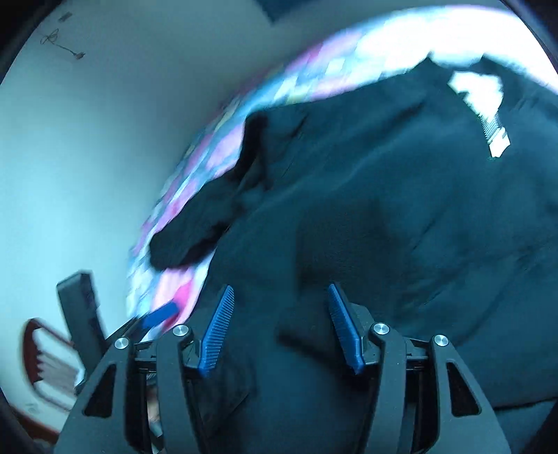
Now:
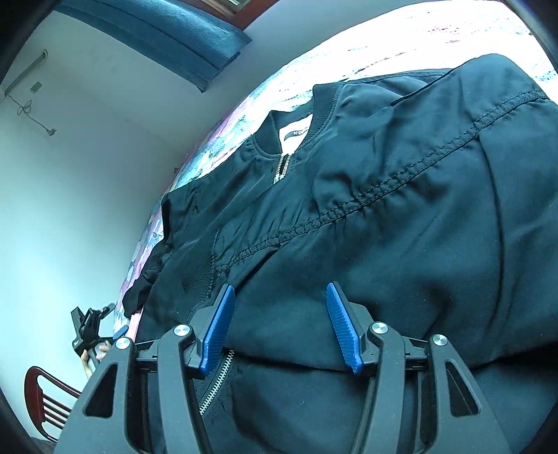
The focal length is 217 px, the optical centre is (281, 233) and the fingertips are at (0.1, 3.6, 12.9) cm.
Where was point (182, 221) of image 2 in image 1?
[286, 151]
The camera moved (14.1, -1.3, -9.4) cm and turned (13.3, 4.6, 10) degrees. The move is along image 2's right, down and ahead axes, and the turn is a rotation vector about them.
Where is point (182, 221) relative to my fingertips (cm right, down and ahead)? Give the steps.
Same point in image 1: (286, 151)
Lens distortion: too large to triangulate
Depth: about 33.4 cm
Right of the camera: about -16.4 cm
Down from the camera: about -1.9 cm
Offset = (right, down, depth) - fingertips = (-16.4, -1.9, 33.4) - (0.1, 3.6, 12.9) = (-16.5, -5.5, 20.5) cm
Would the fingertips close on that exact spot? no
